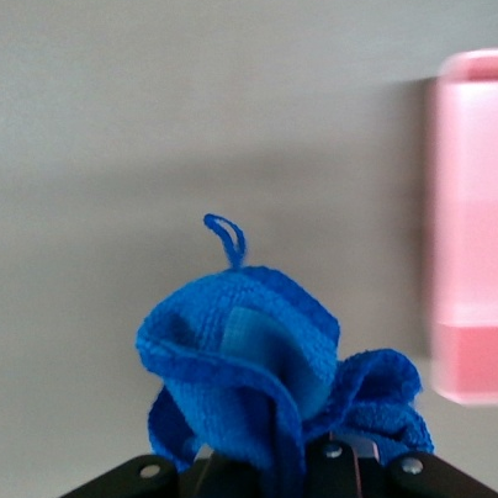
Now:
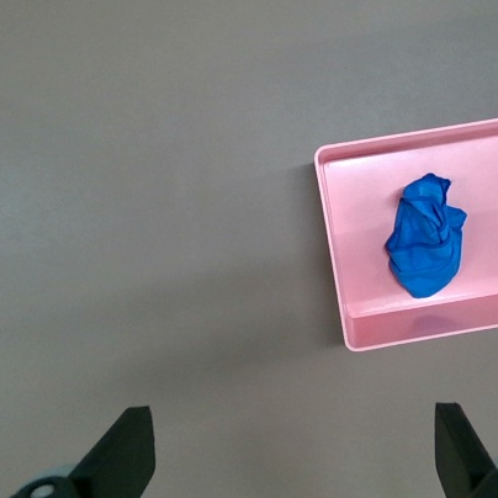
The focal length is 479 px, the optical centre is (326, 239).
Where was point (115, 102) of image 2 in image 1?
out of view
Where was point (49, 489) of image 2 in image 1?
on the gripper
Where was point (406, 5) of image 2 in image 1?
out of view
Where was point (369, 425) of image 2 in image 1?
hidden
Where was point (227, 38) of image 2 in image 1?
out of view
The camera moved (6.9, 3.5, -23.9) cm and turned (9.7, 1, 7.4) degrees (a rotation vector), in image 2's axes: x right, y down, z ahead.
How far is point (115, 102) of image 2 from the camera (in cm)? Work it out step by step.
In image 1: out of view, so can't triangulate
Estimated depth ≈ 61.4 cm
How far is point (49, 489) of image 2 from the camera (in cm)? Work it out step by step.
In image 1: it moves with the camera, so can't triangulate
Estimated depth ≈ 10.5 cm
